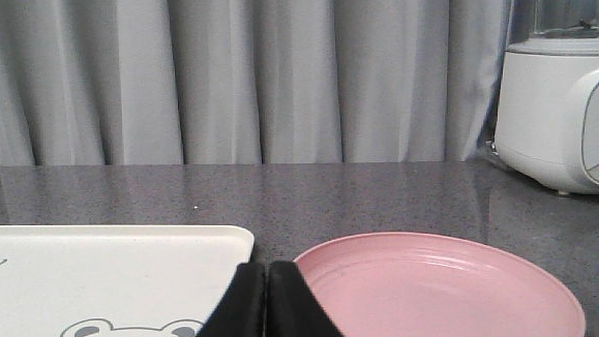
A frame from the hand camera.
| sideways move to the tray at pixel (59, 317) (cm) | left: 15.2 |
| the pink plate offset from fingertips (cm) | right: 13.3, down: 15.5, forward: 20.0 |
| the tray at pixel (59, 317) approach-axis distance ahead of gripper (cm) | 22.1 |
| Up/down (gripper camera) from the gripper's centerline to the tray at pixel (59, 317) | down |
